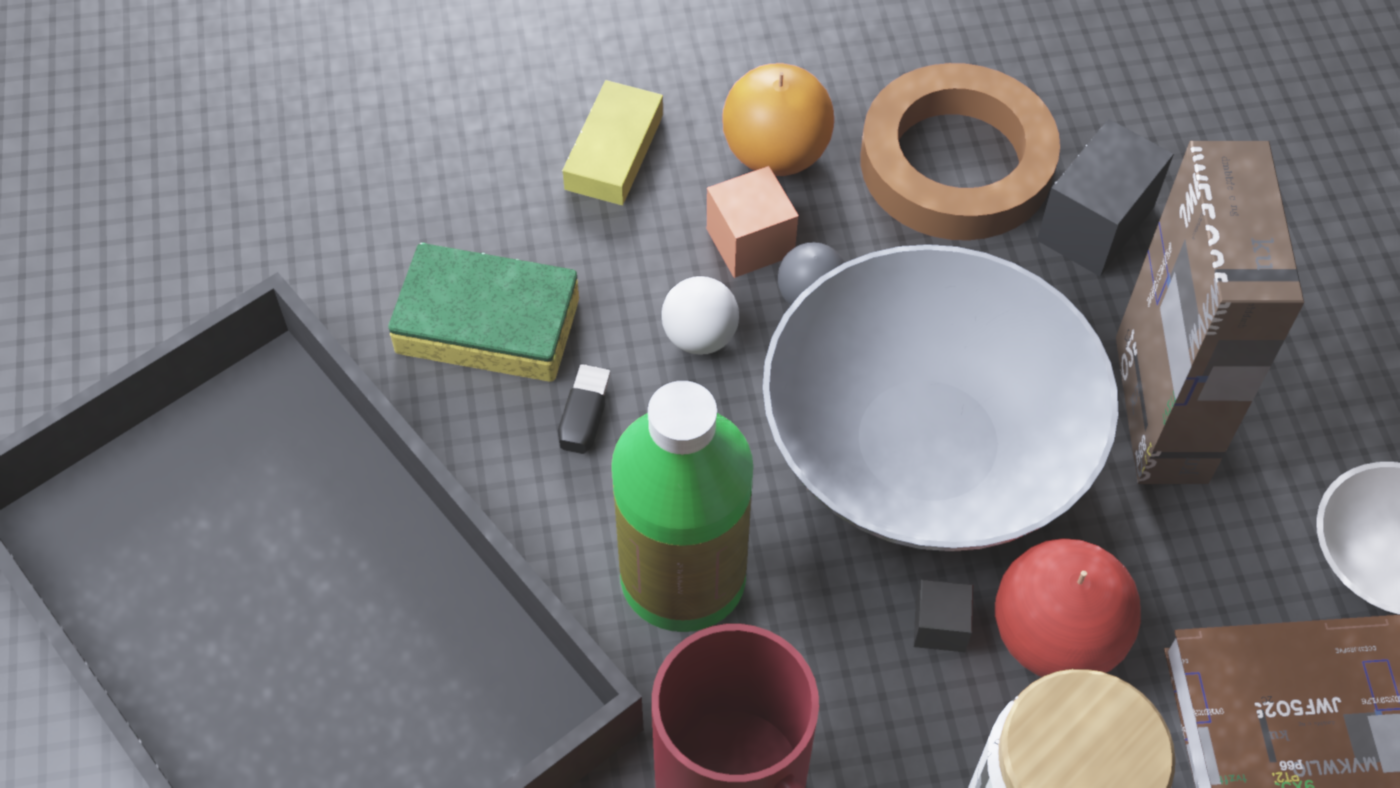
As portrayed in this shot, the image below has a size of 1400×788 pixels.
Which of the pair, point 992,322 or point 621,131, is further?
point 621,131

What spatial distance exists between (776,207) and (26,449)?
42.2 cm

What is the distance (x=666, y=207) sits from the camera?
3.426 ft

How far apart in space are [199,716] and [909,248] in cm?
44.2

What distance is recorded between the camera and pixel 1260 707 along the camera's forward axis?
858 millimetres

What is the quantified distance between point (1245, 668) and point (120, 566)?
0.574m

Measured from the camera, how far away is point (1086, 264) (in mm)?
1019

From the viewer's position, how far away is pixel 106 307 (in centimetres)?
100.5

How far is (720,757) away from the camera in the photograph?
0.864 meters

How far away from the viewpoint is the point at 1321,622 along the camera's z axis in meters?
0.882

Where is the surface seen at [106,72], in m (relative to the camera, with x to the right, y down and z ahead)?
(-0.369, -0.200, 1.096)

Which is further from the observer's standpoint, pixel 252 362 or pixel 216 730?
pixel 252 362

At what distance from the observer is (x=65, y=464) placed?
0.943m

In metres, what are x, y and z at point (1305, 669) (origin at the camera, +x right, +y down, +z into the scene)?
(0.298, 0.136, 0.868)

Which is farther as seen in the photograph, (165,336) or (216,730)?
(165,336)

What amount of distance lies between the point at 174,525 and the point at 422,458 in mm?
142

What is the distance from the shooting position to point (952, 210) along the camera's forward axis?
101.4 cm
